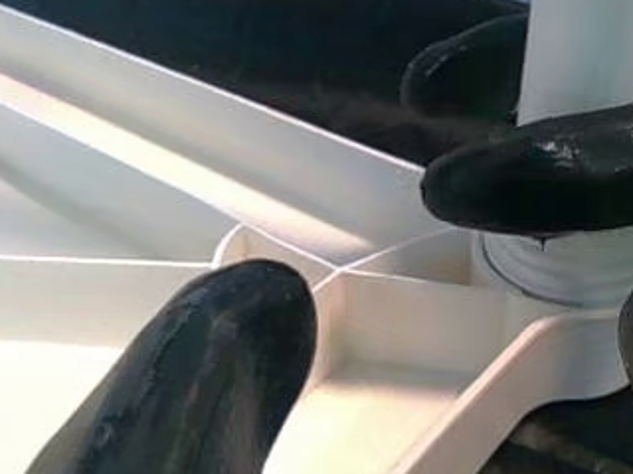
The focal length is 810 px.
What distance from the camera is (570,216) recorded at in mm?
180

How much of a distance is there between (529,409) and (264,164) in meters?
0.138

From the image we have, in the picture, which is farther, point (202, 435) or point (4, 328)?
point (4, 328)

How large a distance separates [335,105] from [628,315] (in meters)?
0.273

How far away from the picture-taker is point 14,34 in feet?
1.279

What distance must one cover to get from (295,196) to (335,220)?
0.066 feet

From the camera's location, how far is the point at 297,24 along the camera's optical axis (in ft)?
1.276

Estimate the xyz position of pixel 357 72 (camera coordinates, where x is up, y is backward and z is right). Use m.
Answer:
(0.075, -0.368, 0.018)

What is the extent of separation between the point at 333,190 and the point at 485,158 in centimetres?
10.2

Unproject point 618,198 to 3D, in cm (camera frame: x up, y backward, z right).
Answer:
(0.9, -17.6, 6.8)

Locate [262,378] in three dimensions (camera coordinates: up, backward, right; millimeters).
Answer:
(-14, -83, -5)

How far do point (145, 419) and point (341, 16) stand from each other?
1.102ft

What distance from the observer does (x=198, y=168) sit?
0.329 metres

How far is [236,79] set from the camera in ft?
1.279

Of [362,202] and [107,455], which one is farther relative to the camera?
[362,202]

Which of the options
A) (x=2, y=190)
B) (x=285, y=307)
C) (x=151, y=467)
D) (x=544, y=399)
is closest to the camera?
(x=151, y=467)

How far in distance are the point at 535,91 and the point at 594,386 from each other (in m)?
0.084

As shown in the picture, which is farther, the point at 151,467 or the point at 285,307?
the point at 285,307

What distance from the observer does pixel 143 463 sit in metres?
0.064

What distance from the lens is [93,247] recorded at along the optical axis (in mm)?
288

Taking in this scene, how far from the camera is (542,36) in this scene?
19.6cm

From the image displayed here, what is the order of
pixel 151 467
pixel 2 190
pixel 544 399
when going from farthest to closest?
pixel 2 190 → pixel 544 399 → pixel 151 467

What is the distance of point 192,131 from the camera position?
32.8cm
